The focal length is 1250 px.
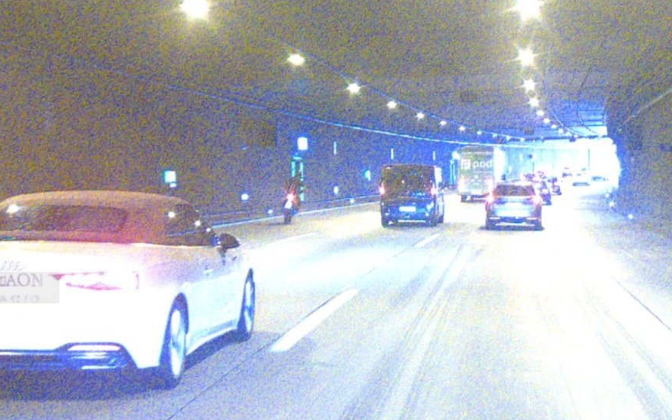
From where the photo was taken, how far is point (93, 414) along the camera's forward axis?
27.5 feet

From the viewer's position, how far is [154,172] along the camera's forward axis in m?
39.1

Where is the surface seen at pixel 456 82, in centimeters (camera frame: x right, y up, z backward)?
(467, 472, -4842)

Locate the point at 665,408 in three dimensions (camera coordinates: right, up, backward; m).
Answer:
(2.22, -1.29, -8.27)

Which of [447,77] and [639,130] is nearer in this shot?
[447,77]

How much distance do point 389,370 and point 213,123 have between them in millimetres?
36292

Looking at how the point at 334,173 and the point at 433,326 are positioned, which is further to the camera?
the point at 334,173

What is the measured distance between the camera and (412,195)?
39739mm

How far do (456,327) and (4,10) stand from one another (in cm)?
1603

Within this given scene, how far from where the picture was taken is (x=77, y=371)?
7809mm

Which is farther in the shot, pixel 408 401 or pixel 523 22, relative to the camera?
pixel 523 22

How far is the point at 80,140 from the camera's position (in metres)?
32.9

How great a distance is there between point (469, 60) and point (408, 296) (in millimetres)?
24065

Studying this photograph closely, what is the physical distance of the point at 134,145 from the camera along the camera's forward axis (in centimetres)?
3728

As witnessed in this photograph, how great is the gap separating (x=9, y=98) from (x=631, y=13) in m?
14.1

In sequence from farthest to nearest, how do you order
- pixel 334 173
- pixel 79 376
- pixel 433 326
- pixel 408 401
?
pixel 334 173
pixel 433 326
pixel 408 401
pixel 79 376

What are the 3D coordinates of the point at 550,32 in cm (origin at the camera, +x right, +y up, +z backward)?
(555, 442, -3206)

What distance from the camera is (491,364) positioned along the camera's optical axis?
34.4 feet

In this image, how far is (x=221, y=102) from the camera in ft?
155

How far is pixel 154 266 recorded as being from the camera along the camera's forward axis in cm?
888

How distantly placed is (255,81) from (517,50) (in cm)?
1251

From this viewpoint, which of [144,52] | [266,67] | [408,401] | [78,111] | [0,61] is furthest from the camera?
[266,67]

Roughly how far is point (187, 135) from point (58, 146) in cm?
1149
